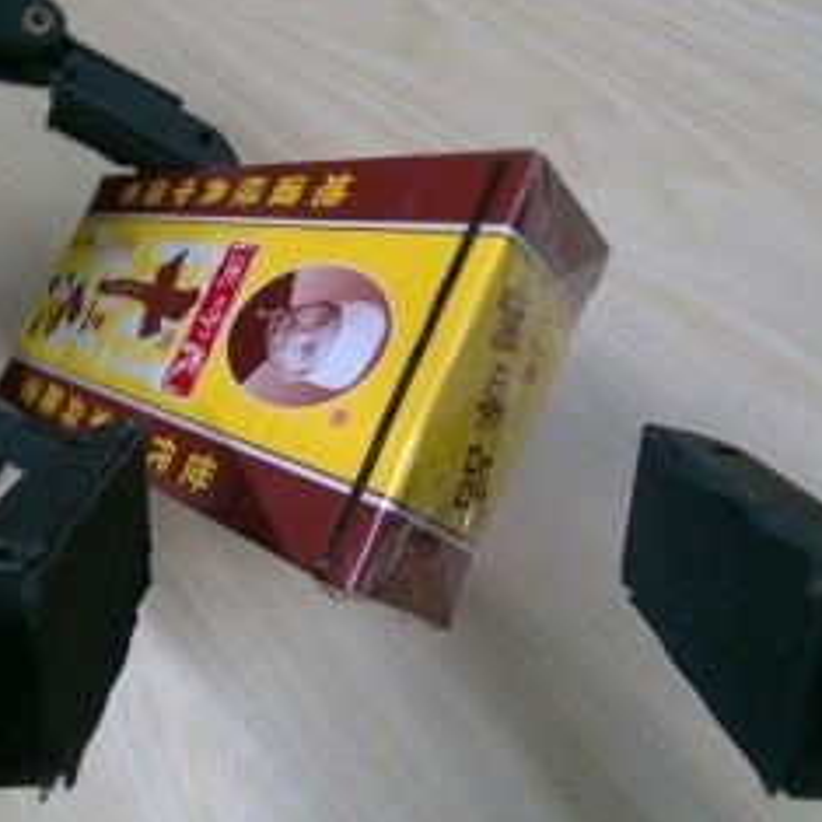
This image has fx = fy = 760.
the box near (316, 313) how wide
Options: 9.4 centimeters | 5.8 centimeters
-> 5.8 centimeters
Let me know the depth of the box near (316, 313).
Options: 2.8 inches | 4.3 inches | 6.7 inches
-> 4.3 inches
